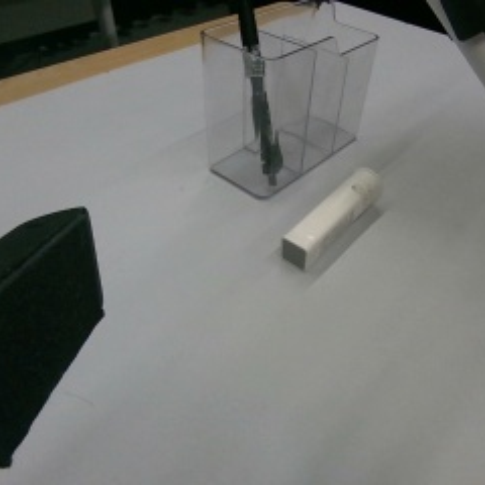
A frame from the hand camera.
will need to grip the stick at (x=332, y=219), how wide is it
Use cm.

~2.3 centimeters.

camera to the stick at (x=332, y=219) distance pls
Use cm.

~27.2 centimeters.

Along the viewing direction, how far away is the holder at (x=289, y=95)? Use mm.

~272 millimeters.

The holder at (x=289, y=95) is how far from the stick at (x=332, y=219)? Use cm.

~8.1 centimeters.

